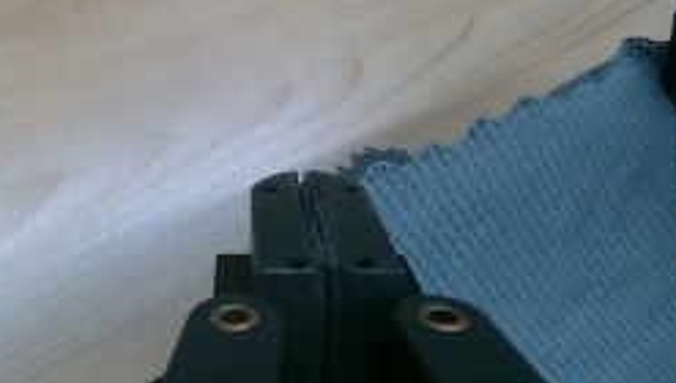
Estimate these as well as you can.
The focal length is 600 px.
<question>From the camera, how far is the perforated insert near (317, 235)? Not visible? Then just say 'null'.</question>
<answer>null</answer>
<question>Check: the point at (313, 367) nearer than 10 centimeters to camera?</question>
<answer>Yes</answer>
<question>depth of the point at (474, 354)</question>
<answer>The depth at the point at (474, 354) is 6.7 centimeters.</answer>
